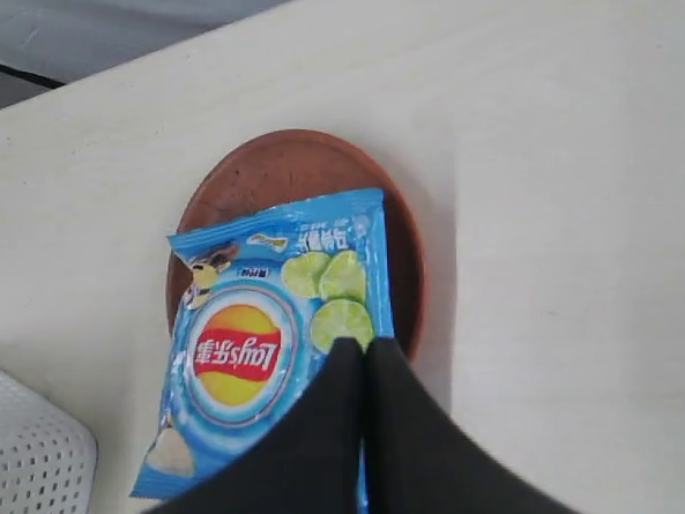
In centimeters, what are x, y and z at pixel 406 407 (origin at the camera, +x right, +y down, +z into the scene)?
(1.0, 2.3, 8.8)

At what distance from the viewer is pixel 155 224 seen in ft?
1.093

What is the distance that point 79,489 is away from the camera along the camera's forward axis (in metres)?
0.334

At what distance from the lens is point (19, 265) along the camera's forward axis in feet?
1.330

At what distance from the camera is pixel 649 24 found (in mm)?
199

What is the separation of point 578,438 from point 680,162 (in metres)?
0.102

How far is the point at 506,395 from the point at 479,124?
108 millimetres

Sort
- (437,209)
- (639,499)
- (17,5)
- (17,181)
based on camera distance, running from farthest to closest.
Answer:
(17,5) → (17,181) → (437,209) → (639,499)

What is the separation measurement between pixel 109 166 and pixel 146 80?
0.194 ft

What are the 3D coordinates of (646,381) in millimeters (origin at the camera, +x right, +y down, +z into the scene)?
(102, 42, 194)

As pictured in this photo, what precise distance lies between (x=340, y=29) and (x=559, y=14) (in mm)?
103

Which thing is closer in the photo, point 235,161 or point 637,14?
point 637,14

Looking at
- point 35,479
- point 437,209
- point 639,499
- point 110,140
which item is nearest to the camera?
point 639,499

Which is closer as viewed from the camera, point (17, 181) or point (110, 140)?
point (110, 140)

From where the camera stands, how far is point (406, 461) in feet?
0.236

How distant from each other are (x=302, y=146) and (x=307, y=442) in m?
0.211

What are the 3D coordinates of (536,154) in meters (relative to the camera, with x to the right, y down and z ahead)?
(0.075, -0.040, 0.219)

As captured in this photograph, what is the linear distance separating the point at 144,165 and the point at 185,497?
0.309 meters

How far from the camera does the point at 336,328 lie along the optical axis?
21.4cm

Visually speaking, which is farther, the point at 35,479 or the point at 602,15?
the point at 35,479

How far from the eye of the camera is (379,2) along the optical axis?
262 mm

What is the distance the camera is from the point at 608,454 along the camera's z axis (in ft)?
0.655

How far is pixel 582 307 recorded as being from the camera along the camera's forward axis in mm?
206
